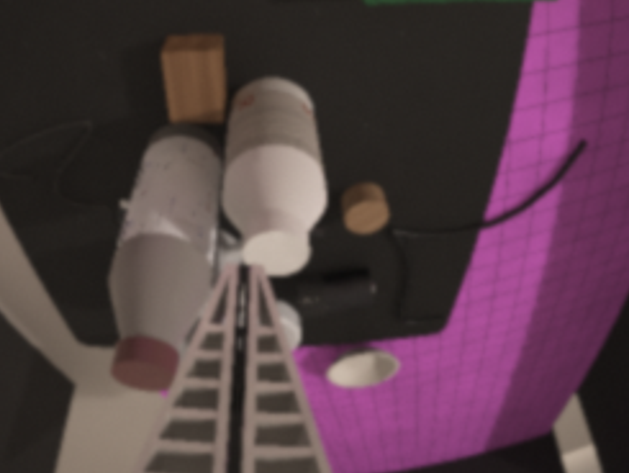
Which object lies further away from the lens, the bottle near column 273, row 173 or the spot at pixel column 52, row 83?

spot at pixel column 52, row 83

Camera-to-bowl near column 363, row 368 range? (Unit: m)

0.542

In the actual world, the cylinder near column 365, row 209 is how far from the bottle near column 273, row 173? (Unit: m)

0.129

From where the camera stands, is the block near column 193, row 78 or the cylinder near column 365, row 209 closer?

block

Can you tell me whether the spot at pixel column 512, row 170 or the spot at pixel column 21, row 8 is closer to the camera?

spot at pixel column 21, row 8

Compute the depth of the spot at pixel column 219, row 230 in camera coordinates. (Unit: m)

0.370

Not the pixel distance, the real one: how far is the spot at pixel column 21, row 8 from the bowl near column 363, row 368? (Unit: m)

0.479

